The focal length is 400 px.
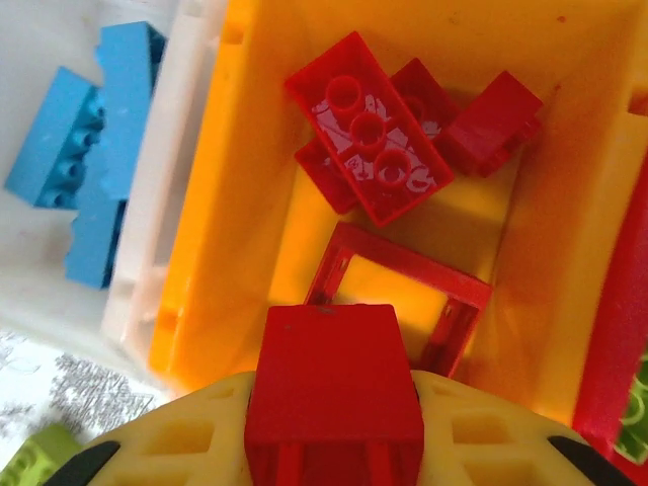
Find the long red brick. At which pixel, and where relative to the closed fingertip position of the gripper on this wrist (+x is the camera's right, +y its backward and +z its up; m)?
(370, 142), offset (0.014, -0.050, 0.072)

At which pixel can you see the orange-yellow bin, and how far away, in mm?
(218, 253), 128 mm

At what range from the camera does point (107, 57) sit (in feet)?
0.471

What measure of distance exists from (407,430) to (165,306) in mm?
86

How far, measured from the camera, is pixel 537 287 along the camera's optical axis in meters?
0.120

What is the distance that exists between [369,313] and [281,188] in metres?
0.093

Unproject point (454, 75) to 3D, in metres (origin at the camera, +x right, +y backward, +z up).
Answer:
(0.051, -0.157, 0.067)

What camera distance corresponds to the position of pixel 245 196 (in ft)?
0.450

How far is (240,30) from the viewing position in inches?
4.51

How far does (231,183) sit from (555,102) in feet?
0.388

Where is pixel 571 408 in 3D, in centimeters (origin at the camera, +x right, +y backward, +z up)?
(6.4, -10.2, -4.3)

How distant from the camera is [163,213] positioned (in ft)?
0.400

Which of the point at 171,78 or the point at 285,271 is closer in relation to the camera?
the point at 171,78

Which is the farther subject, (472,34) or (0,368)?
(0,368)

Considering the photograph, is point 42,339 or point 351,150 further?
point 42,339

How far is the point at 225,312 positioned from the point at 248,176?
5.1 cm

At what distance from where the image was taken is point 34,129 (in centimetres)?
17.8

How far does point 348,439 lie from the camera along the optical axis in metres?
0.062

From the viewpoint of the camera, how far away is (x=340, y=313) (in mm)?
92
